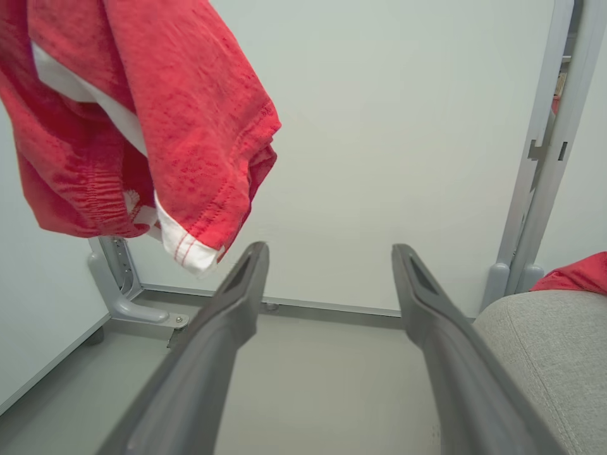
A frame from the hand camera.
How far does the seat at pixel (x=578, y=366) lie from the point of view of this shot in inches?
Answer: ~10.6 inches.
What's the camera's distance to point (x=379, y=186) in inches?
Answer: ~26.1 inches.
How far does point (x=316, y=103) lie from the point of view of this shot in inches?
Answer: ~24.7 inches.
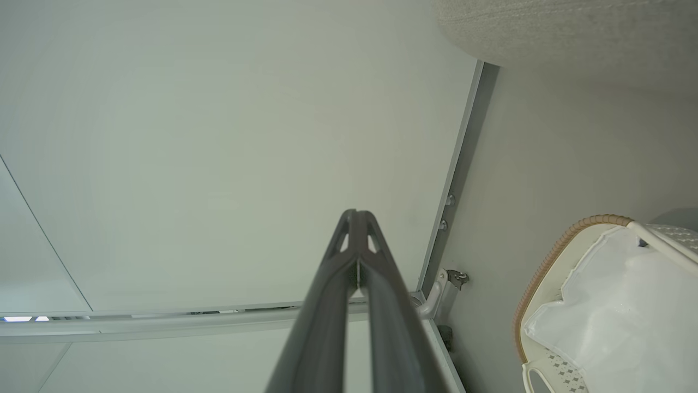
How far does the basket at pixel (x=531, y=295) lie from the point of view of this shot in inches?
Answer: ~16.7 inches.
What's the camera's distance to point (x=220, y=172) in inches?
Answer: ~28.0 inches.
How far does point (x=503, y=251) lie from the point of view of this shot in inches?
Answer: ~27.3 inches.
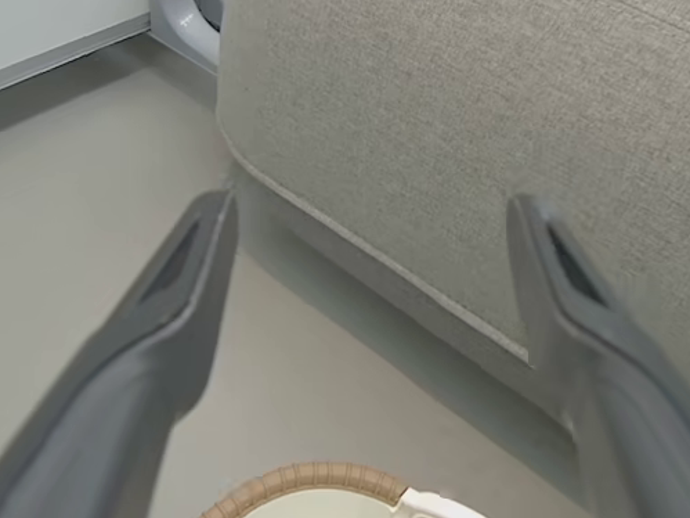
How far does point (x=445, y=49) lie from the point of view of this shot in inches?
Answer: ~14.0 inches.
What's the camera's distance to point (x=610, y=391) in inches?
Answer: ~3.5 inches.
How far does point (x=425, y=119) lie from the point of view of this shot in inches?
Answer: ~15.0 inches.
